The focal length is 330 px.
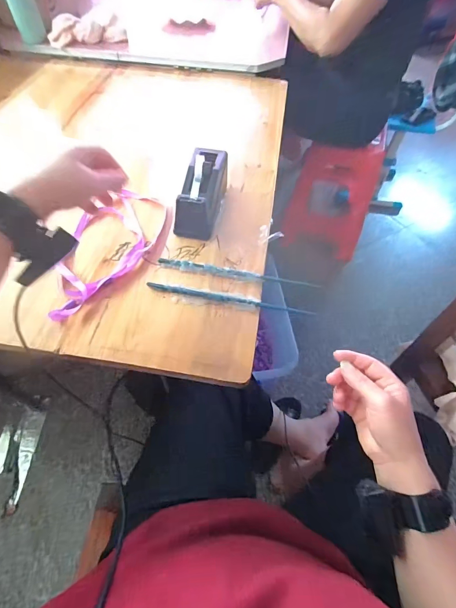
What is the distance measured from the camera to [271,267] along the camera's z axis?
106.7cm

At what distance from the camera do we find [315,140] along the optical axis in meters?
1.205

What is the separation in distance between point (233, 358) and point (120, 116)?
0.685 meters

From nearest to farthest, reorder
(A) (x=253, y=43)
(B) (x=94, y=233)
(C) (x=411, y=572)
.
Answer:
(C) (x=411, y=572) < (B) (x=94, y=233) < (A) (x=253, y=43)

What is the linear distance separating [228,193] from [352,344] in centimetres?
87.3

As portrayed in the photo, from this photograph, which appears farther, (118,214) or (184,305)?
(118,214)

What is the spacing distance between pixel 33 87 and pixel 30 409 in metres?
0.924

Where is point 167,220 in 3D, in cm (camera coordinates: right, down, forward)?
(-9.9, -13.6, 53.3)

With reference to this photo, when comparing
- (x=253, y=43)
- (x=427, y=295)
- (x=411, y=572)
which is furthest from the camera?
(x=427, y=295)

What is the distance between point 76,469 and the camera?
3.141 ft

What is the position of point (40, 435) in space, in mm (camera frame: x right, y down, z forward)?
(-588, 411, 1006)

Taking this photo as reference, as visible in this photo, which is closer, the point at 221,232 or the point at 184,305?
the point at 184,305

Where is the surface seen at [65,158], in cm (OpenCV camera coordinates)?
(-16.4, -14.6, 32.9)

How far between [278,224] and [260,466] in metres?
0.919

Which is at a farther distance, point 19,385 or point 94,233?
point 19,385

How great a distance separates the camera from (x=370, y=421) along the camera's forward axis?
371 millimetres

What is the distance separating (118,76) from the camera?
879mm

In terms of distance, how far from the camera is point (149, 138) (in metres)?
0.731

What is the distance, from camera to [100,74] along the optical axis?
35.01 inches

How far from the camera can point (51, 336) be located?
407 millimetres

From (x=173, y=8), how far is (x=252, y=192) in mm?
959

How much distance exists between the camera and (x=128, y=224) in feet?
1.729

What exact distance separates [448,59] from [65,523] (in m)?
2.139
